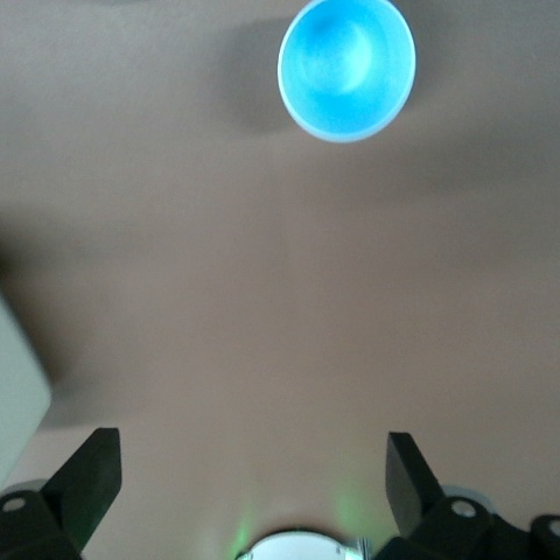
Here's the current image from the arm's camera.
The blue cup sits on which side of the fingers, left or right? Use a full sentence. Relative to the end effector, the blue cup falls on the right.
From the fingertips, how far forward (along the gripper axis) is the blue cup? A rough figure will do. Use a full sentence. The along-axis distance from the fingertips to the blue cup works out to 0.17 m.
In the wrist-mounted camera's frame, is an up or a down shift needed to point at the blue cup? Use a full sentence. Aiming the end effector at the blue cup requires, in the camera image, a move up.
